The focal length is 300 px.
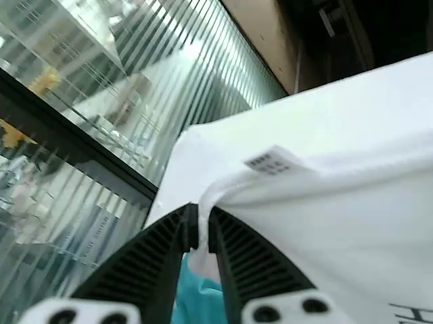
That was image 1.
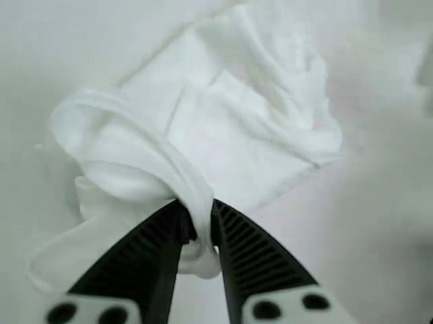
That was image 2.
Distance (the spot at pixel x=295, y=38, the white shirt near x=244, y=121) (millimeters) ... 60
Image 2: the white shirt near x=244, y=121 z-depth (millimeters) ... 205
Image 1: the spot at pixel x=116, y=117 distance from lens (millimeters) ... 884
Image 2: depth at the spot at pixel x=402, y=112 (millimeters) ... 202
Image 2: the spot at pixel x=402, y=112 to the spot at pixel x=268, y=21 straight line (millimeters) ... 105
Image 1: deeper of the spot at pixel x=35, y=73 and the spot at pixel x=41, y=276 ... spot at pixel x=35, y=73
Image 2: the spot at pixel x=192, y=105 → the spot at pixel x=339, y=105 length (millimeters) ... 97
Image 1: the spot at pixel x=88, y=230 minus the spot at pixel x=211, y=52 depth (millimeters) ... -595
